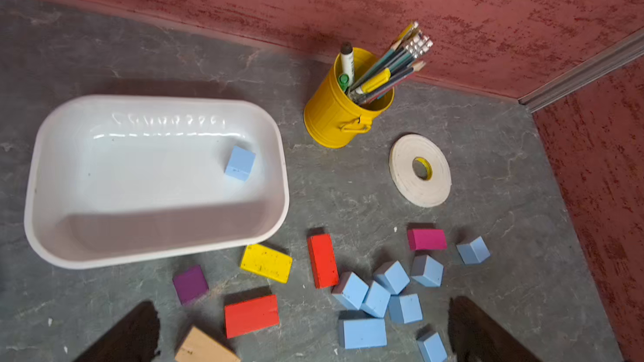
In camera depth, does carrying the tape roll to the wooden block located at <203, 355> take it farther from the lens or closer to the lens? closer
Looking at the red block located at <252, 315>, would the tape roll have to come closer to the camera or go farther from it to end up there? closer
Which lateral side of the fingertips, as seen in the photo, is the wooden block located at <203, 355> on? left
Which way along the left-right axis of the frame is the blue block located at <390, 275> from the hand? right
Could you check if the wooden block located at <203, 355> is to the left or right of the tape roll in this image? left
